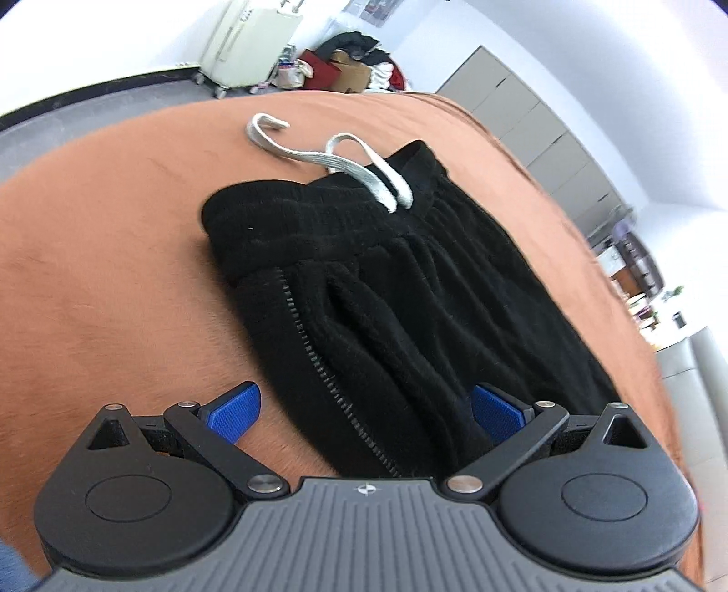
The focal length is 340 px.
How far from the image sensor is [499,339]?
1.008 feet

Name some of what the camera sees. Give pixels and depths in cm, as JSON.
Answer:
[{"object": "pale suitcase", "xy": [255, 41], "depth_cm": 112.1}, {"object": "brown bedspread", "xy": [113, 273], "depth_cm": 15.2}]

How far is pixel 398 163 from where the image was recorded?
1.299ft

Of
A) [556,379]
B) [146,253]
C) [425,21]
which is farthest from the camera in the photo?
[425,21]

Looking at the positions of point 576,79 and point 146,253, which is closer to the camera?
point 146,253

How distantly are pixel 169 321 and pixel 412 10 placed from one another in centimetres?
359.3

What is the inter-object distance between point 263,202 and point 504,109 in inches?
145.10

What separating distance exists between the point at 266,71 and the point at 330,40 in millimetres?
827

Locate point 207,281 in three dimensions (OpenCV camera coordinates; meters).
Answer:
(-0.096, -0.009, 0.187)

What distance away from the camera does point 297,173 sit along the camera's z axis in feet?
0.962

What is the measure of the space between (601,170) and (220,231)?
3.983 meters

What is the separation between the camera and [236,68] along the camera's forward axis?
1.195 metres

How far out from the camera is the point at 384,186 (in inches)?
13.00

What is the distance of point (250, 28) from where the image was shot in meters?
1.022

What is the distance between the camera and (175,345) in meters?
0.158

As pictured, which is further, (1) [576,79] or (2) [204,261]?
(1) [576,79]

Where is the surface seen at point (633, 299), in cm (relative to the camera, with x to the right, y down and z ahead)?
(196.9, 1.9, 197.2)

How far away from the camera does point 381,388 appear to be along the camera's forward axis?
0.188 metres
